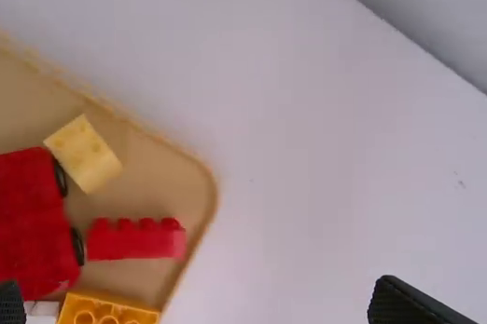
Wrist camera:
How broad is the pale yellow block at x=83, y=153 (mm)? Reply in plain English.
The physical width of the pale yellow block at x=83, y=153 comes out to 33 mm.
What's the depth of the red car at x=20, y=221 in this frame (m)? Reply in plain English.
Along the camera's viewing axis, the red car at x=20, y=221 is 0.226 m out.
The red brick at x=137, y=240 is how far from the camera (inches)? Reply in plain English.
From the lens, the red brick at x=137, y=240 is about 9.4 in away.
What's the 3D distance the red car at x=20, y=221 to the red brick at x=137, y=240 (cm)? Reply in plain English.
Measured point to point, the red car at x=20, y=221 and the red brick at x=137, y=240 are 7.4 cm apart.
